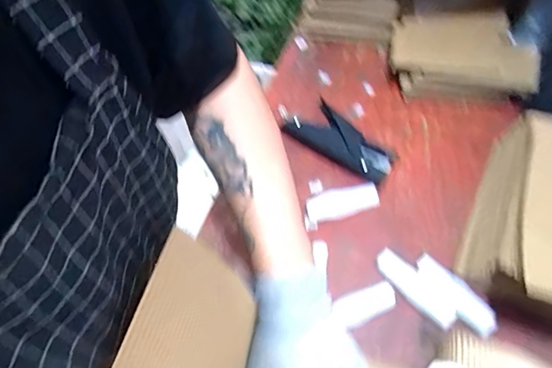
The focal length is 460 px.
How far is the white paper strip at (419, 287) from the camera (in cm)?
48.9
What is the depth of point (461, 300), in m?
0.474
